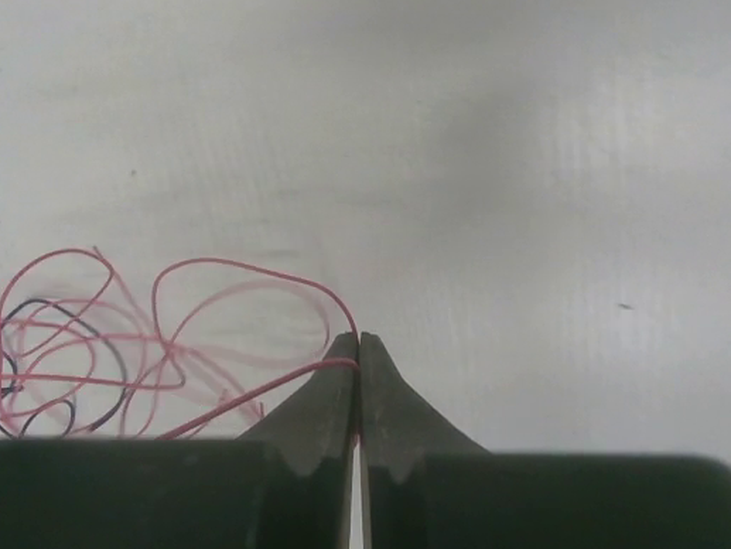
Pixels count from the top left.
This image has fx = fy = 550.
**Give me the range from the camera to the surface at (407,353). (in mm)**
247

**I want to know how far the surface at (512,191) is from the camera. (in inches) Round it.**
9

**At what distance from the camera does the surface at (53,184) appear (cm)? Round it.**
27

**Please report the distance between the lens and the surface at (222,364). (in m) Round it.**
0.27

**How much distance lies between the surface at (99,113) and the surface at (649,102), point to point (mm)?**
236

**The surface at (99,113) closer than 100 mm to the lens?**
no

